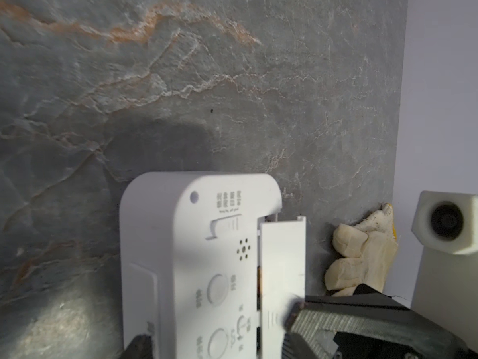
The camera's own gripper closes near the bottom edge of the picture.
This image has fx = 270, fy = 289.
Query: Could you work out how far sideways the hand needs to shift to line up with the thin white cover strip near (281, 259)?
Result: 0.034m right
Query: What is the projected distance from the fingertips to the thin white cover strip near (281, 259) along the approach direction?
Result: ~0.043m
